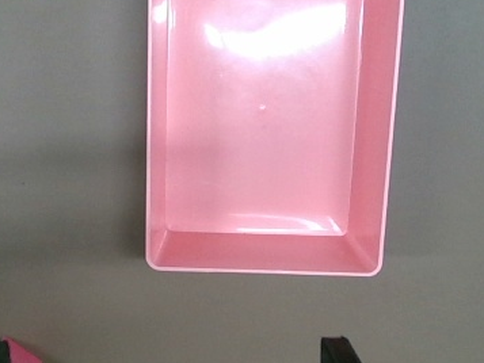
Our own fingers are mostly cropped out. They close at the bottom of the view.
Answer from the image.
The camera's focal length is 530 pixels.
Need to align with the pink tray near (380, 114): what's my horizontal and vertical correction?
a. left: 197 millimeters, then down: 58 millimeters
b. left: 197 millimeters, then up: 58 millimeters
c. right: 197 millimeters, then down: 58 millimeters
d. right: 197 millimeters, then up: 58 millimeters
d. right: 197 millimeters, then up: 58 millimeters
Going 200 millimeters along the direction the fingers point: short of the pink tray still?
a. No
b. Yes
b. Yes
